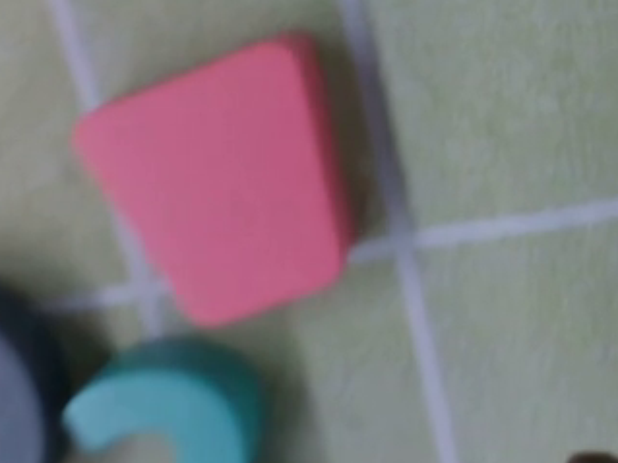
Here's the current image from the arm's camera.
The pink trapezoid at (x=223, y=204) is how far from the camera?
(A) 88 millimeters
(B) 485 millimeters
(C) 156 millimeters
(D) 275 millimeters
(C) 156 millimeters
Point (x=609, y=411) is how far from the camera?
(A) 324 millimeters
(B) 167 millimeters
(B) 167 millimeters
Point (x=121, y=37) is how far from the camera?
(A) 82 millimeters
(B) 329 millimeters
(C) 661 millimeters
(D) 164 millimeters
(D) 164 millimeters
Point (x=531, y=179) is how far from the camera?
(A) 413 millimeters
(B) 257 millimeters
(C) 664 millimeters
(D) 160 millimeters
(D) 160 millimeters
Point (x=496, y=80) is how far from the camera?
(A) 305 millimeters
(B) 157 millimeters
(B) 157 millimeters
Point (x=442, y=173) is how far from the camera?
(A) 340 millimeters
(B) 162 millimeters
(B) 162 millimeters
